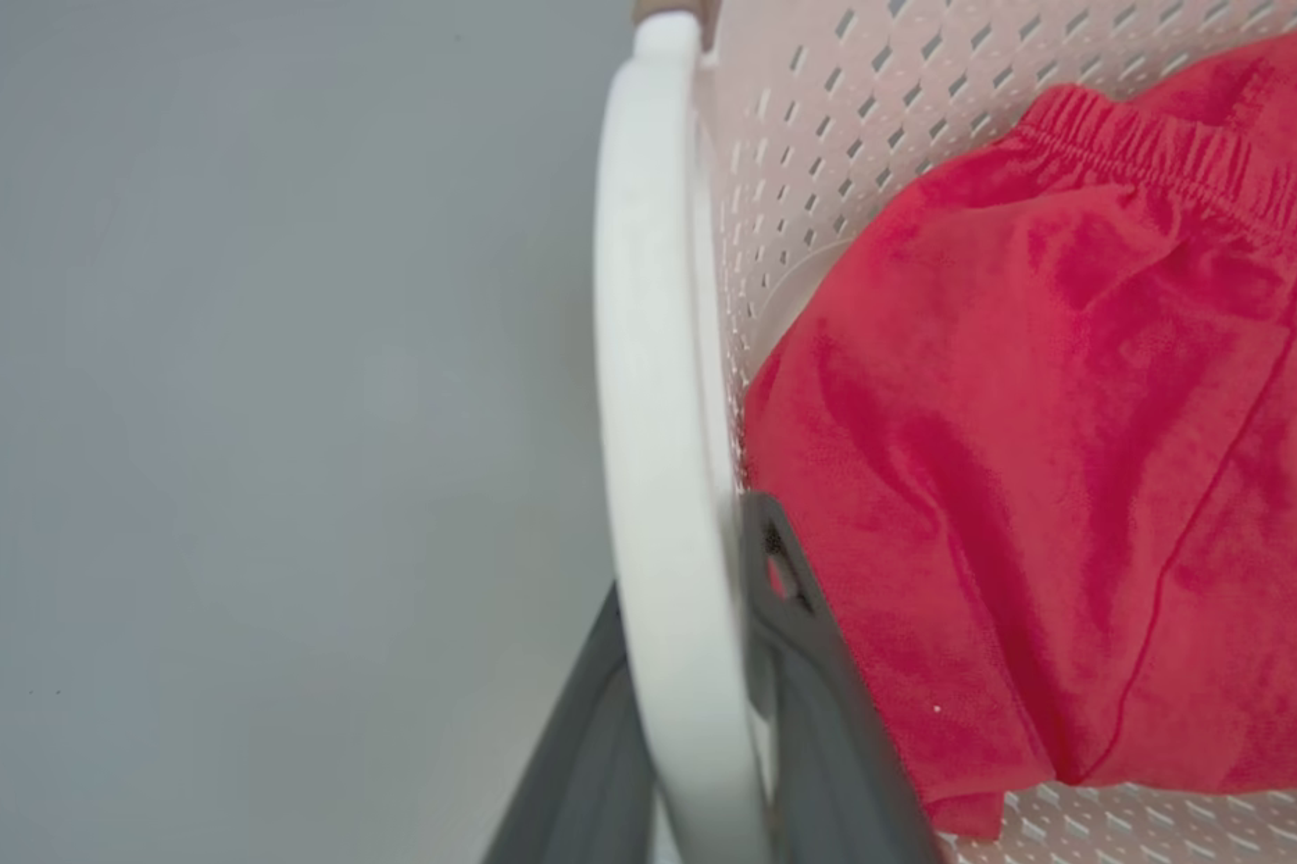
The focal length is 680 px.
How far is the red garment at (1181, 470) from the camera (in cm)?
17.8
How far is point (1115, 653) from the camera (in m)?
0.172
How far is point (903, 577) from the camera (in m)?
0.185
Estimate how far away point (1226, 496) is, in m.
0.176
